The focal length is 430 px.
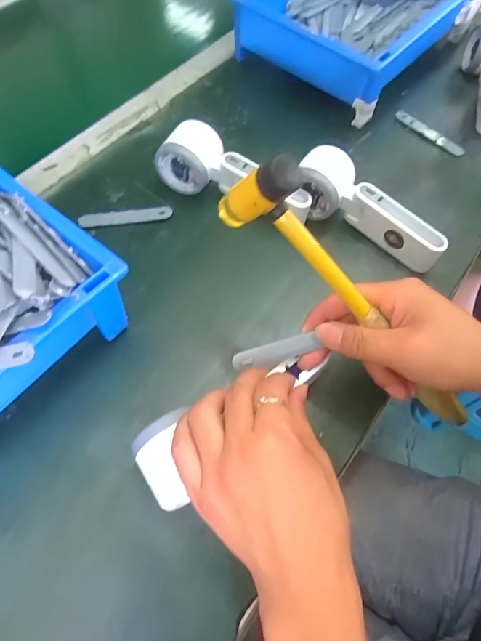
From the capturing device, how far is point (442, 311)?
0.301 metres

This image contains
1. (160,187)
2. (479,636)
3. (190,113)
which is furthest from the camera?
(190,113)

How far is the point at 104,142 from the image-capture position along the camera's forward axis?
20.06 inches

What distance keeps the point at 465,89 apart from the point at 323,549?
2.035 ft

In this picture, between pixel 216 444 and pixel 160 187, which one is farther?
pixel 160 187

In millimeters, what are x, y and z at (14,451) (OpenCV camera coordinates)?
(-180, 104, 344)

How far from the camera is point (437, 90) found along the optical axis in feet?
1.943

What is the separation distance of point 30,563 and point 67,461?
0.236ft

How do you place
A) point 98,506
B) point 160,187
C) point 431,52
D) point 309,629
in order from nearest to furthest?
point 309,629 < point 98,506 < point 160,187 < point 431,52

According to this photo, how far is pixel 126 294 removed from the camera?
1.359 ft

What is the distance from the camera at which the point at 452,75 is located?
1.999 ft

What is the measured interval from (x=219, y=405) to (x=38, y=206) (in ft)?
0.716

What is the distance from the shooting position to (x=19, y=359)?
281 mm

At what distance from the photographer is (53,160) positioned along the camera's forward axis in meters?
0.484

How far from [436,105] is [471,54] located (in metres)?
0.101

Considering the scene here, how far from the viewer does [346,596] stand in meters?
0.235

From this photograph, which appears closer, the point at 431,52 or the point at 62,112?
the point at 431,52

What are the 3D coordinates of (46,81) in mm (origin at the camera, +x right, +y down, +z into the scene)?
(-675, -834, 1506)

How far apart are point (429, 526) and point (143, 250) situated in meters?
0.385

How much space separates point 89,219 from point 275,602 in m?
0.383

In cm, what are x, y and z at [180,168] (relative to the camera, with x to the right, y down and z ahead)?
(-6.2, -15.8, 44.9)

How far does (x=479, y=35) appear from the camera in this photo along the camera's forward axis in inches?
22.99

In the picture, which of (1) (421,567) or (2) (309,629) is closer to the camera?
(2) (309,629)
